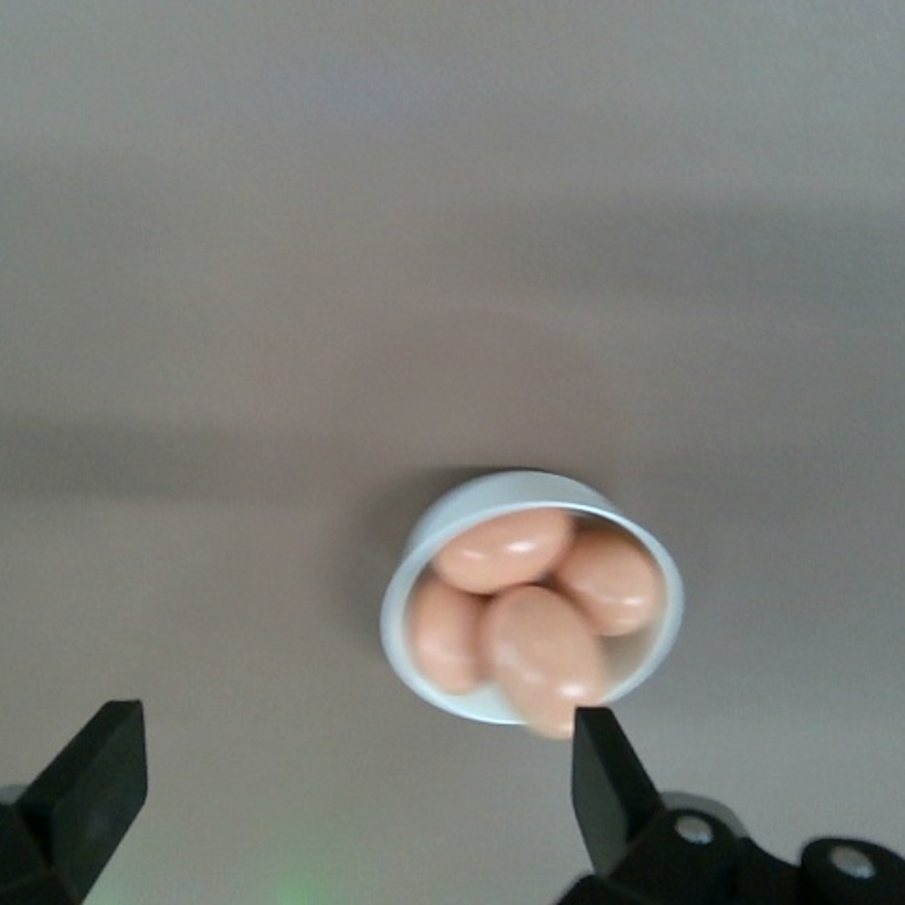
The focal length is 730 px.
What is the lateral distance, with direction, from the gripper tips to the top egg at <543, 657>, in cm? Around 6.1 cm right.
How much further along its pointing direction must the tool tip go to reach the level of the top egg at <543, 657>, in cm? 10.8 cm forward.
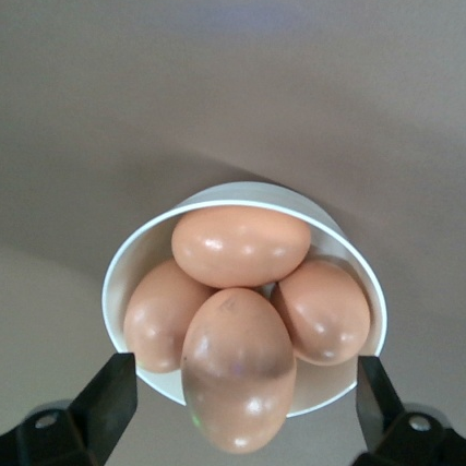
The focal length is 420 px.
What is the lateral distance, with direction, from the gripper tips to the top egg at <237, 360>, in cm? Around 0.4 cm left.
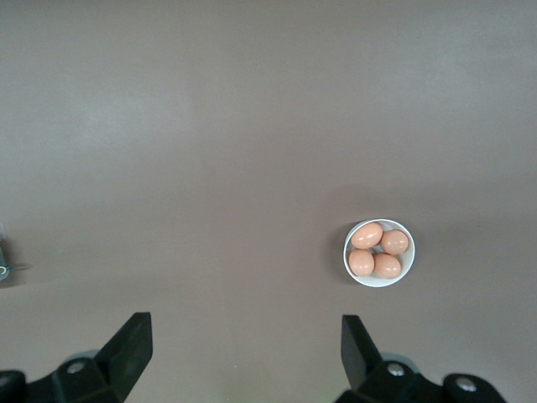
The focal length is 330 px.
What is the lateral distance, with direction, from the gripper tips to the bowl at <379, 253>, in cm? Around 20.0 cm right.
